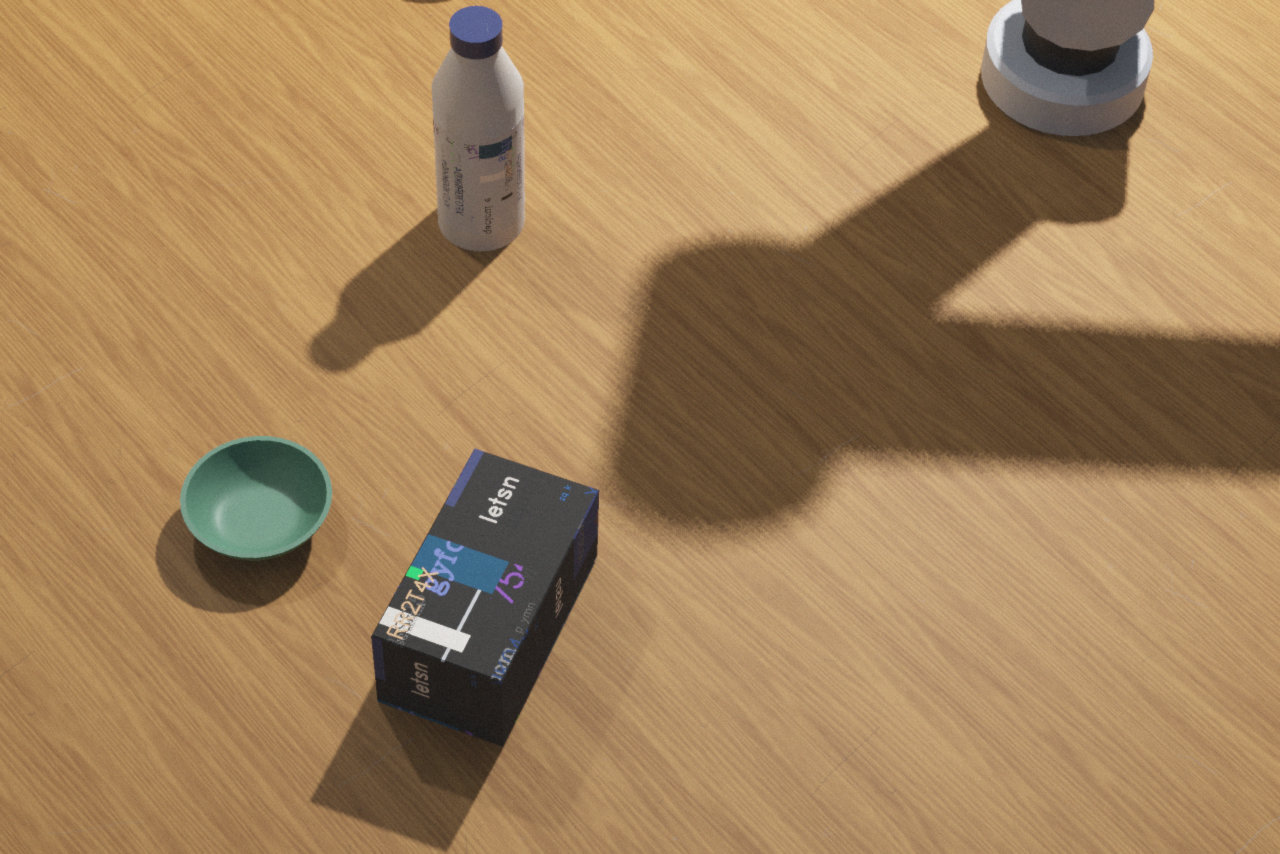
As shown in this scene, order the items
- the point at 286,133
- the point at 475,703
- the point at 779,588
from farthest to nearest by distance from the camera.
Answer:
the point at 286,133 > the point at 779,588 > the point at 475,703

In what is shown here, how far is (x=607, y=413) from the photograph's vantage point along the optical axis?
4.837 feet

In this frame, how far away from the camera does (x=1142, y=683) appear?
54.03 inches

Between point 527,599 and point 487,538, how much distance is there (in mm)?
44

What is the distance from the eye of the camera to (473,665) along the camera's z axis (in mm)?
1291

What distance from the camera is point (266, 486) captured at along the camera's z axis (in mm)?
1430

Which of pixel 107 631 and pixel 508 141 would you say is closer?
pixel 107 631

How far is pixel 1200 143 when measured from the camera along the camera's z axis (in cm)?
162.2

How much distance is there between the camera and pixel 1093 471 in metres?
1.459

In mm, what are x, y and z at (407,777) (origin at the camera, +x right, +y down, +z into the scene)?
(-120, 182, 1324)

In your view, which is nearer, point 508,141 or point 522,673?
point 522,673

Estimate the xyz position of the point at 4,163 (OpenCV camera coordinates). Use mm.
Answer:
(-393, -163, 1581)

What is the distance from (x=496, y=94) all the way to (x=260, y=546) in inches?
11.38

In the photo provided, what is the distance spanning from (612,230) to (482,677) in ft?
1.222

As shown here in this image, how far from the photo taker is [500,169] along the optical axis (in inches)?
58.91

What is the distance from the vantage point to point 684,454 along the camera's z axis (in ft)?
4.783

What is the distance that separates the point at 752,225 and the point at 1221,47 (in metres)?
0.354
